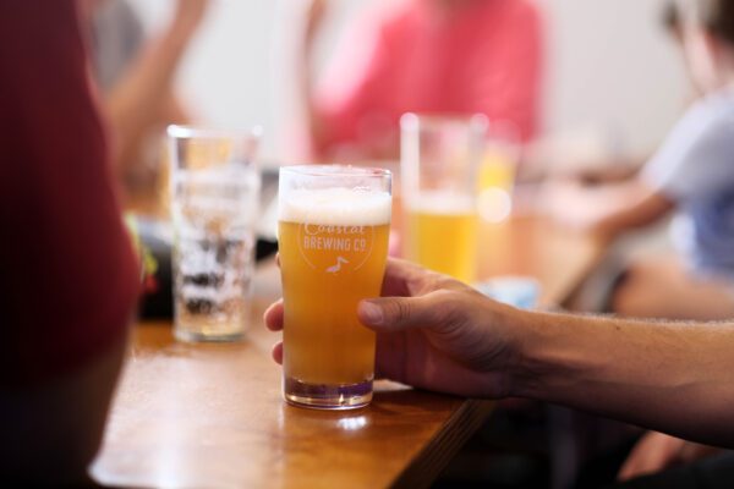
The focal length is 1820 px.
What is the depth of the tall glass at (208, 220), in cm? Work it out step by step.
Opposite edges: (213, 129), (213, 340)
Real span ≈ 15.0 cm
Span in pixels = 340 - 129 = 211 px
Depth = focal length * real span / span in pixels = 1820 * 15.0 / 211 = 129.4 cm
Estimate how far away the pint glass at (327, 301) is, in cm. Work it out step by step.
Opposite edges: (334, 166), (334, 409)
Real span ≈ 14.9 cm
Span in pixels = 409 - 166 = 243 px
Depth = focal length * real span / span in pixels = 1820 * 14.9 / 243 = 111.6 cm
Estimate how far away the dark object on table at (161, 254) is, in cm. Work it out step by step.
Opposite edges: (141, 243), (276, 243)
Real span ≈ 10.1 cm
Span in pixels = 276 - 141 = 135 px
Depth = focal length * real span / span in pixels = 1820 * 10.1 / 135 = 136.2 cm
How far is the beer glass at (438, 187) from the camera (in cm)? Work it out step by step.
Opposite edges: (445, 116), (443, 273)
Real span ≈ 13.7 cm
Span in pixels = sqrt((445 - 443)^2 + (273 - 116)^2) = 157 px
Depth = focal length * real span / span in pixels = 1820 * 13.7 / 157 = 158.8 cm
